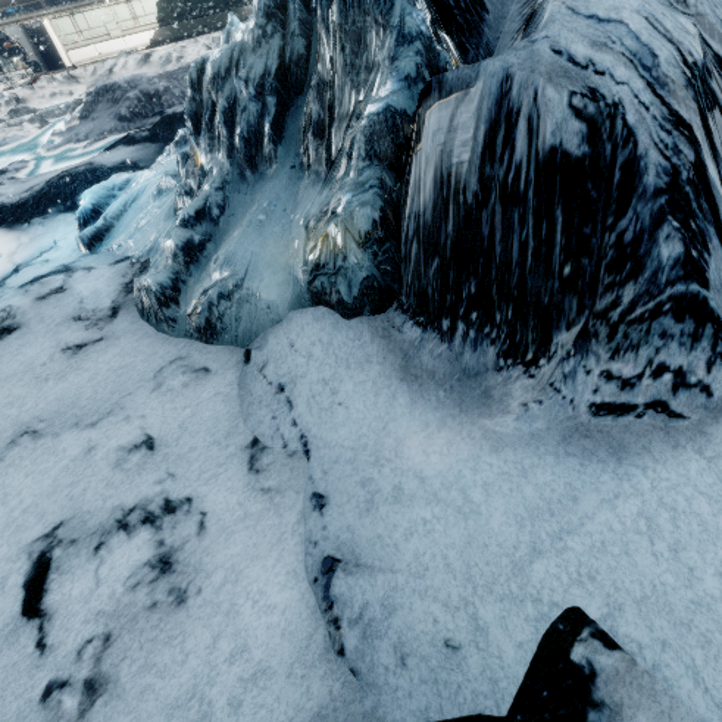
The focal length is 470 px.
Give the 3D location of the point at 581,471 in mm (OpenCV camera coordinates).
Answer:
(1657, 813, 3550)

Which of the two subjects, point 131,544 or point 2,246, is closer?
point 131,544

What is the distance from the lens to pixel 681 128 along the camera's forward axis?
3.07 metres

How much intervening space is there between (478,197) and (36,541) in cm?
550

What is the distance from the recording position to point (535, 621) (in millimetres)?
3193

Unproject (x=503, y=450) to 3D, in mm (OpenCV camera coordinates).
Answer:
(1214, 744, 4015)

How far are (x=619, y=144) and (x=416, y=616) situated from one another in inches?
144

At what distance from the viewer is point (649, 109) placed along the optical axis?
306cm

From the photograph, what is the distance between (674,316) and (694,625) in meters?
1.90

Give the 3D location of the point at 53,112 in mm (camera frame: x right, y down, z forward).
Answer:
(-15637, -12734, 23531)

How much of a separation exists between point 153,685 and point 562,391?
12.9ft

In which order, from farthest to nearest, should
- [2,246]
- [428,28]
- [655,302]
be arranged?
[2,246] → [428,28] → [655,302]

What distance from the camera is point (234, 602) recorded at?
4.17 meters

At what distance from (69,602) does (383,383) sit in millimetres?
3479

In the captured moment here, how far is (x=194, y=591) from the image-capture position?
4272 mm

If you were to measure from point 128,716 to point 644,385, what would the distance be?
4.48 meters

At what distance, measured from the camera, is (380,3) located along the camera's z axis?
15.6 feet

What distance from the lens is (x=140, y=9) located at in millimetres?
29662

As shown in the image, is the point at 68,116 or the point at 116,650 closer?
the point at 116,650

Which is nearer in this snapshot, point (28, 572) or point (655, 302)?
point (655, 302)

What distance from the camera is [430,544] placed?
3.83 metres

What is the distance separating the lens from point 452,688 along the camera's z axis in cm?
322

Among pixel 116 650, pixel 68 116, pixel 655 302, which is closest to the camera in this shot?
pixel 655 302
